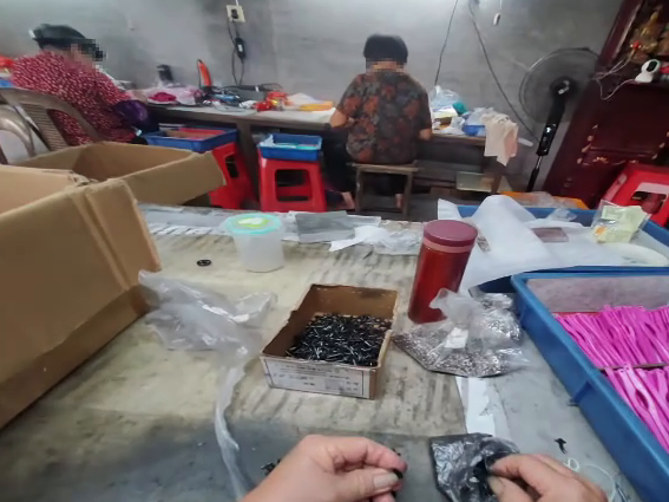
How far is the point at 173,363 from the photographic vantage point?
45.0cm

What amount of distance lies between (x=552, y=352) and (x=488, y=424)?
145 millimetres

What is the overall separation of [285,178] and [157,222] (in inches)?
76.45

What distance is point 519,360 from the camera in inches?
15.43

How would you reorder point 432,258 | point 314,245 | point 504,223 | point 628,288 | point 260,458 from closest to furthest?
point 260,458 → point 432,258 → point 628,288 → point 504,223 → point 314,245

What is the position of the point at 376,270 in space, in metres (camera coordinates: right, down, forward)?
(0.074, 0.045, 0.636)

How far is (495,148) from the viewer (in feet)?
6.807

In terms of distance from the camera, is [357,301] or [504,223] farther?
[504,223]

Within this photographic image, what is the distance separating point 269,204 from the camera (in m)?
2.241

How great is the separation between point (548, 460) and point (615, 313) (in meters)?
0.263

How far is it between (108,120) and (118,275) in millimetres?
2178

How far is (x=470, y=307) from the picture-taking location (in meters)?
0.362

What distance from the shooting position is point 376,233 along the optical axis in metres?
0.749

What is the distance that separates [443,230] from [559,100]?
2.226m

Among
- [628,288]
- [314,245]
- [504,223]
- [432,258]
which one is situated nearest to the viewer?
[432,258]

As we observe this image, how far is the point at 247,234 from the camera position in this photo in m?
0.583

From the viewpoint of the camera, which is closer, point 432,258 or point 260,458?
point 260,458

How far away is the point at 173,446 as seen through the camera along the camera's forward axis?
1.138 ft

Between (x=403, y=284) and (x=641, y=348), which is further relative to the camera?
(x=403, y=284)

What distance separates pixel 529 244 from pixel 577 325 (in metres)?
0.215

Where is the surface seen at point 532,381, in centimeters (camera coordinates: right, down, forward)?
(23.1, 20.3, 38.1)

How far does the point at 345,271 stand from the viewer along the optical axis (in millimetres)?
638

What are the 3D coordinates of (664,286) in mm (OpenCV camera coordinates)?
(506, 69, 475)
